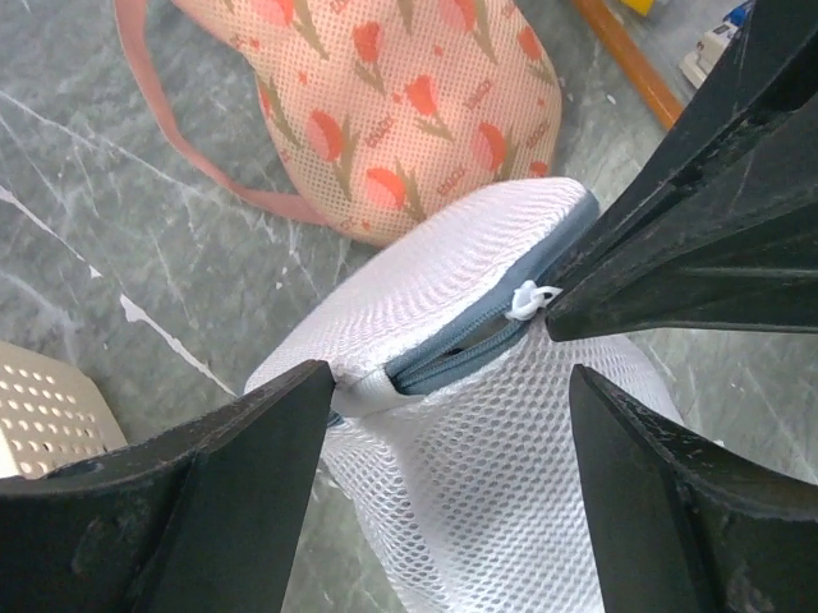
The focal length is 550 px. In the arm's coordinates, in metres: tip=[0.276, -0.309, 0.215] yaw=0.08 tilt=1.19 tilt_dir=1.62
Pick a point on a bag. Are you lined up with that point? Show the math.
Bag: at (410, 88)
Where the gripper would land, going straight down: (449, 374)
Error right in the picture ≈ -0.022 m
Error up in the picture ≈ 0.197 m
Picture right, in the arm's axes = (cos(yaw), sin(yaw)) = (cos(0.08), sin(0.08)) = (0.997, 0.080)
Picture up, in the arm's axes = (-sin(yaw), cos(yaw)) = (-0.080, 0.997)
Move = error right · picture right + error up · picture up = -0.022 · (0.997, 0.080) + 0.197 · (-0.080, 0.997) = (-0.038, 0.195) m
Goal = tip + move = (0.276, -0.309) + (-0.038, 0.195) = (0.238, -0.114) m
Length of the move = √((-0.038)² + 0.195²) = 0.199 m
Lined up (within 0.02 m)? 0.199 ≥ 0.02, so no
